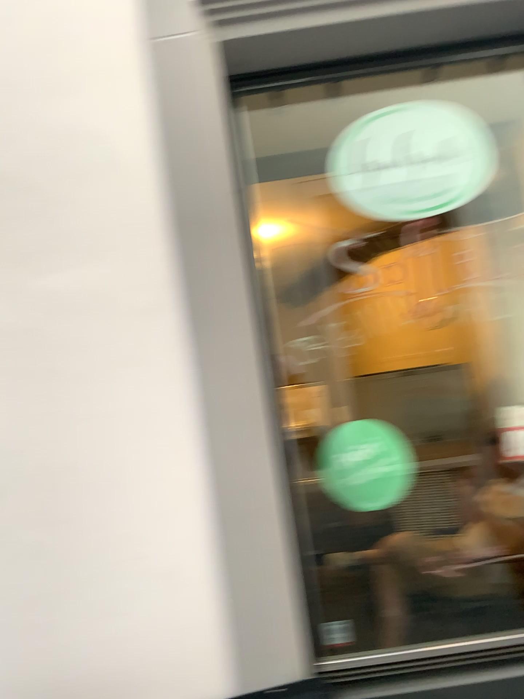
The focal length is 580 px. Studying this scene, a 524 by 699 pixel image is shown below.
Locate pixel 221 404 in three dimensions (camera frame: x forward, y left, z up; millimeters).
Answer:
(1479, 101, -158)

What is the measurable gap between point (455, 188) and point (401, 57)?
431 millimetres

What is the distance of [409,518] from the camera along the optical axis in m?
3.65

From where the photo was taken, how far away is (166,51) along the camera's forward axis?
154 cm

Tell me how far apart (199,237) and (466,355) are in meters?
3.23

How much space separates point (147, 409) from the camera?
4.93 feet

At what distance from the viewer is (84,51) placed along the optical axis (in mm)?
1568

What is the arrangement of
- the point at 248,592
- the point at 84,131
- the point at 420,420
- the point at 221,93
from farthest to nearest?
the point at 420,420 → the point at 221,93 → the point at 84,131 → the point at 248,592

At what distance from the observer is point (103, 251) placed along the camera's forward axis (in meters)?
1.53

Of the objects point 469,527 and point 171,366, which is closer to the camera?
point 171,366

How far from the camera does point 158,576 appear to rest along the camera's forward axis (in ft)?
4.85

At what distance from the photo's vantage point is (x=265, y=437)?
1598mm

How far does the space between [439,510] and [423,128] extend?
2.46m

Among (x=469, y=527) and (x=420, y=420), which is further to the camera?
(x=420, y=420)

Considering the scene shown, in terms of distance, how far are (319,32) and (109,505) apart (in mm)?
1400

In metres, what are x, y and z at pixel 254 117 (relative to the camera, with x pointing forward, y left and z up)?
(2.29, 0.03, 0.88)

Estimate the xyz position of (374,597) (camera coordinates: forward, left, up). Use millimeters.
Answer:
(3518, -684, -1548)

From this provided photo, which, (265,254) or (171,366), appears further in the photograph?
(265,254)

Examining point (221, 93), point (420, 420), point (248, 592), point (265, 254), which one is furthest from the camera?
point (265, 254)

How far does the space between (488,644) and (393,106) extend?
169 centimetres

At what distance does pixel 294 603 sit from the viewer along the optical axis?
5.45ft

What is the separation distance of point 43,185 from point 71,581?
1033 mm

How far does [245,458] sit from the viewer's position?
1.48 metres
